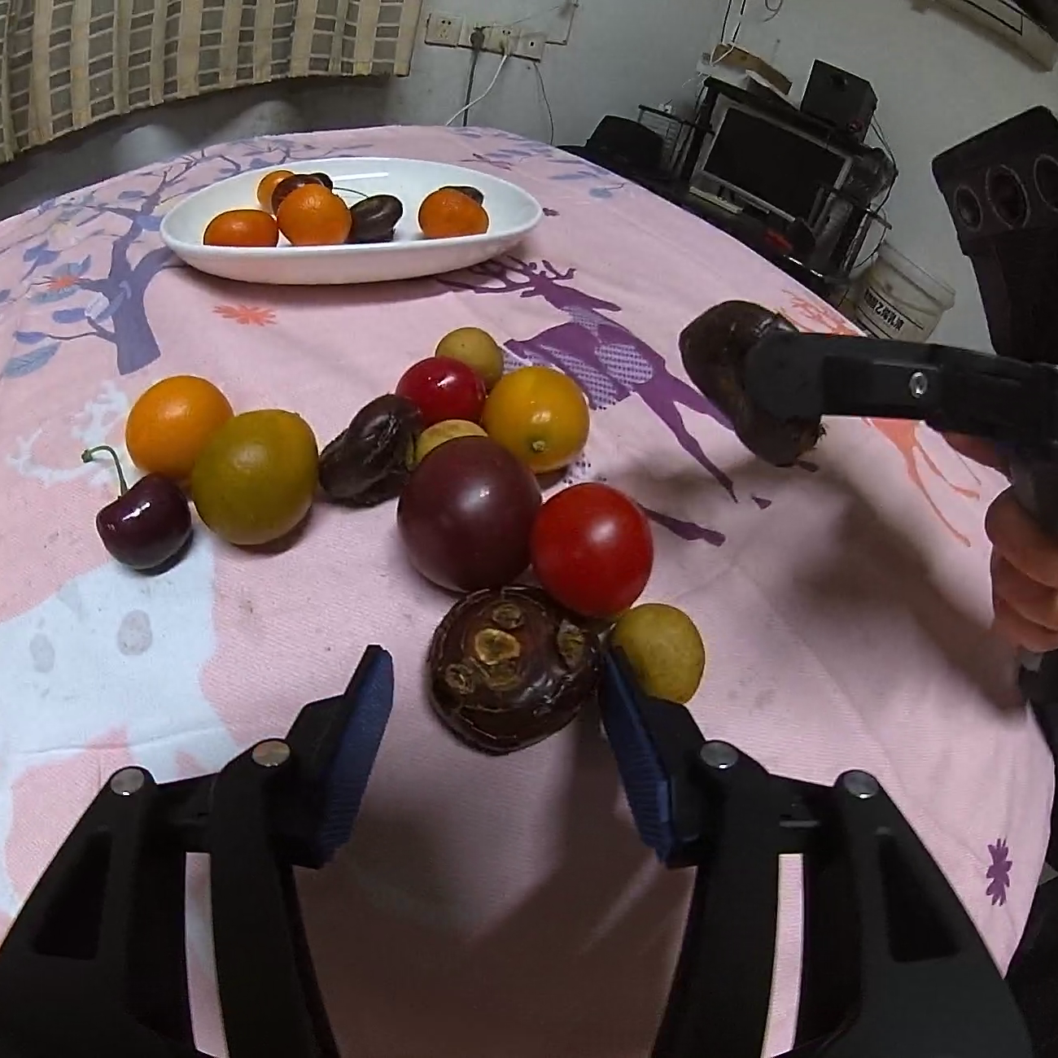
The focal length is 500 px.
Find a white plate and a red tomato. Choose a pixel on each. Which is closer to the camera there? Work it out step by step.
White plate: at (411, 255), depth ≈ 21.0 cm
Red tomato: at (592, 541), depth ≈ 10.4 cm
Depths: 10.4 < 21.0
Answer: red tomato
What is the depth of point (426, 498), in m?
0.122
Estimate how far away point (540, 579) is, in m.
0.116
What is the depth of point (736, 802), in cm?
6.1
